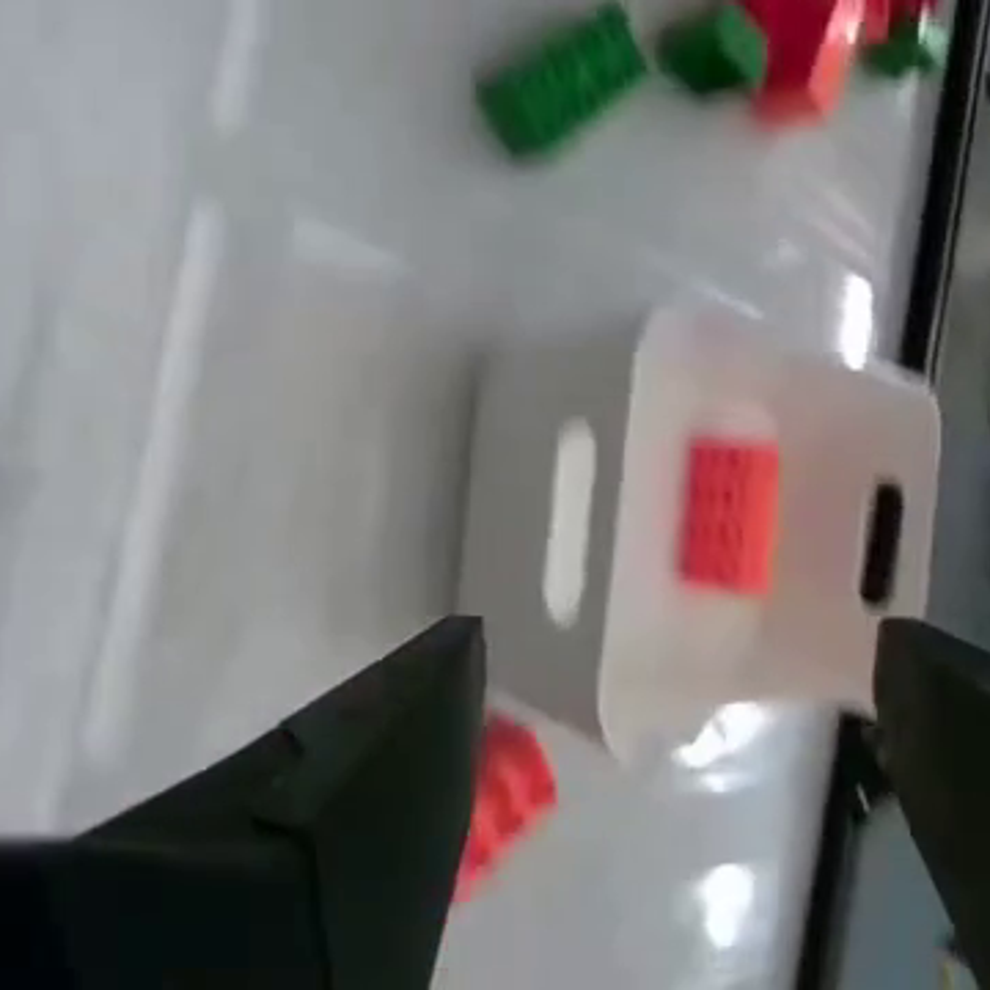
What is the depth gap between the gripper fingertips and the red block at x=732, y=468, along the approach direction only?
26.4 cm
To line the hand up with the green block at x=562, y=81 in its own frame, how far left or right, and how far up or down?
left: 2.5 cm and up: 8.2 cm
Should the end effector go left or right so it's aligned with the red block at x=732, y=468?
right
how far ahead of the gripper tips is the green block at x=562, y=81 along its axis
24.2 cm
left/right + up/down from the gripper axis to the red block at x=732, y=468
right: 4.5 cm and down: 6.6 cm
